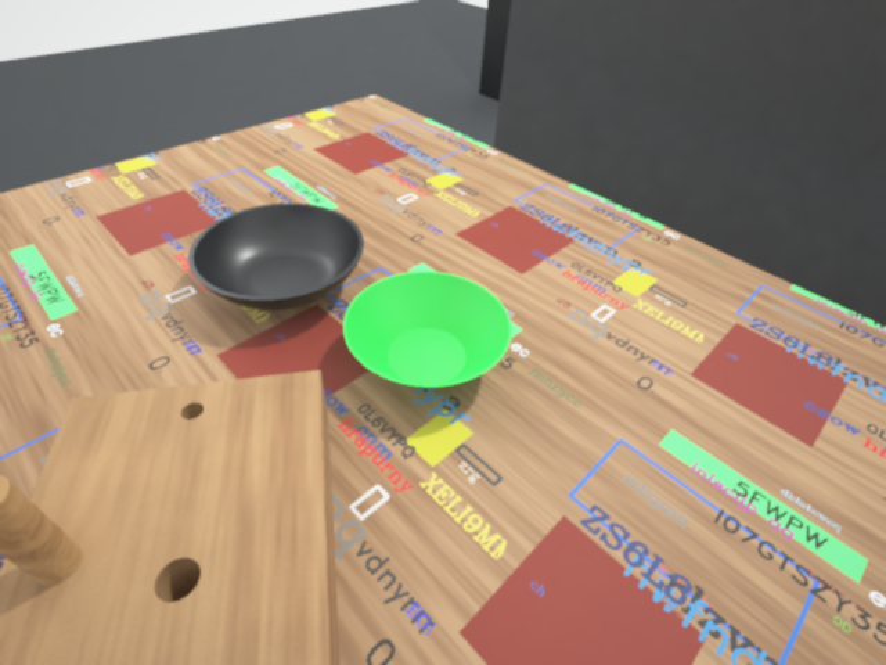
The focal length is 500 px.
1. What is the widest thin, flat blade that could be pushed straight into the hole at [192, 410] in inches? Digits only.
0.4
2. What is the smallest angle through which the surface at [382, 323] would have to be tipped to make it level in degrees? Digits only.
49
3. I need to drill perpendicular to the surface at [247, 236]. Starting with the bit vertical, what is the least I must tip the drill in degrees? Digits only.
50
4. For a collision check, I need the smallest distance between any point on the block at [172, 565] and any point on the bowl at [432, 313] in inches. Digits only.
0.8
